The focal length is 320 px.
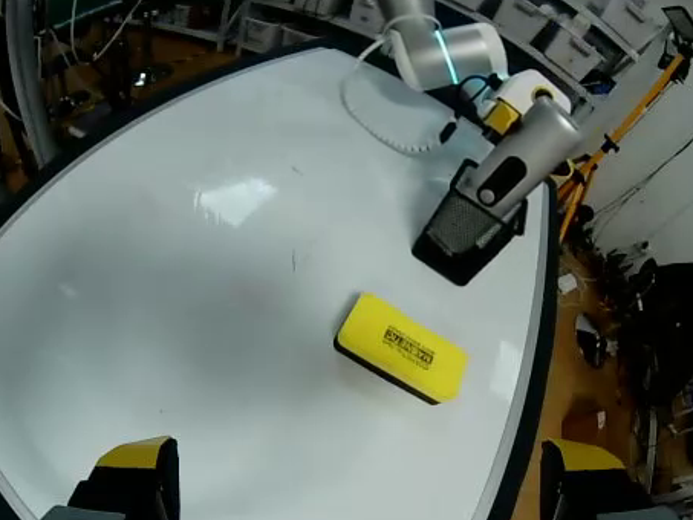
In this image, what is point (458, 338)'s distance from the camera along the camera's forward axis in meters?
0.30

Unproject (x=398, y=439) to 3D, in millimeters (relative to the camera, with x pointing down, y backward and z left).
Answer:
(142, -226, -41)

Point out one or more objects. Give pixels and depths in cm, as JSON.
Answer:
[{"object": "yellow eraser", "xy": [403, 347], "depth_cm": 25.8}]

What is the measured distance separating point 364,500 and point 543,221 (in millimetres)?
515

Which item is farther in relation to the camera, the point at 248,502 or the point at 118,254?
the point at 118,254

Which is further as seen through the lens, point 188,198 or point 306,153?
point 306,153

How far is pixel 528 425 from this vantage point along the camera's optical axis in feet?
0.86

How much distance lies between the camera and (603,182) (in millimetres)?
1835

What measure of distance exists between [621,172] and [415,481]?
2.62m

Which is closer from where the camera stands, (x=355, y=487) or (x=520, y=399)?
(x=355, y=487)

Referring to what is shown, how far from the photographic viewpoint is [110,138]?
318mm

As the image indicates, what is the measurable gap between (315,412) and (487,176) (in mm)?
239

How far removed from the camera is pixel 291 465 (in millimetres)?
194

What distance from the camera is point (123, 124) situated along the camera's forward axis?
33.6 centimetres

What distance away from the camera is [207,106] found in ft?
1.29

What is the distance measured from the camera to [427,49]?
407 millimetres

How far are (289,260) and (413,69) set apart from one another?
36.1 centimetres

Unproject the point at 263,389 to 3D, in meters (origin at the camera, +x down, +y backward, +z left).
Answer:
(0.095, -0.221, 0.063)
